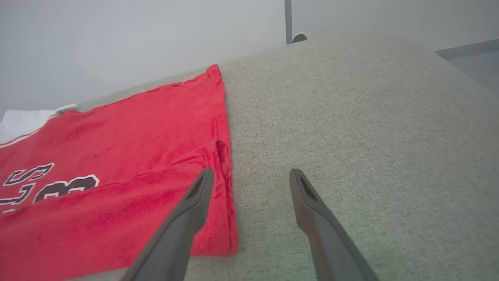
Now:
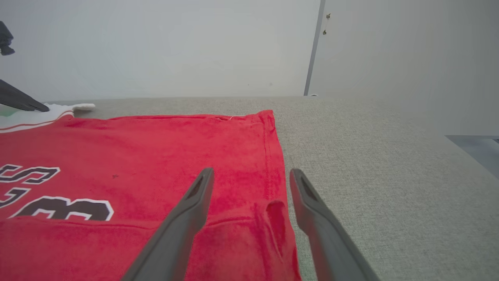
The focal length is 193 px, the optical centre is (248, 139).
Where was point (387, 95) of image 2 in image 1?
[385, 17]
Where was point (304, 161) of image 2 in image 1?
[279, 145]
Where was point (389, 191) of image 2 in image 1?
[374, 162]
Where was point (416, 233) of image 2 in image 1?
[402, 210]
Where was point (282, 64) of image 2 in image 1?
[254, 12]
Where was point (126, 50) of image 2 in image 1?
[80, 45]
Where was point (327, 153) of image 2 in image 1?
[305, 127]
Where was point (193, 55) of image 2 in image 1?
[151, 29]
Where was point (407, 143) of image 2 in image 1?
[399, 92]
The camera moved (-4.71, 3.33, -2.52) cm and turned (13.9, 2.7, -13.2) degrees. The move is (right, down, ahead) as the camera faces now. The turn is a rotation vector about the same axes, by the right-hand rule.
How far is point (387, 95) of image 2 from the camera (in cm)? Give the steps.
Same point in image 1: (385, 17)
Lens distortion: too large to triangulate
Estimated depth ≈ 62.6 cm
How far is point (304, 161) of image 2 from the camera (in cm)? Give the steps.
Same point in image 1: (279, 145)
Lens distortion: small
Corrected for the turn = (279, 145) rotated by (-13.9, -2.7, 13.2) degrees = (263, 199)
Disparity in x = 263 − 304 = -41 px
Pixels from centre = 263 − 248 = 15 px
Depth = (focal length × move right − pixels from centre × move ahead) / disparity = (193 × (-4.71) − 15 × (-2.52)) / (-41) = (-909.03 − (-37.8)) / (-41) = -871.23 / (-41) = 21.2 cm
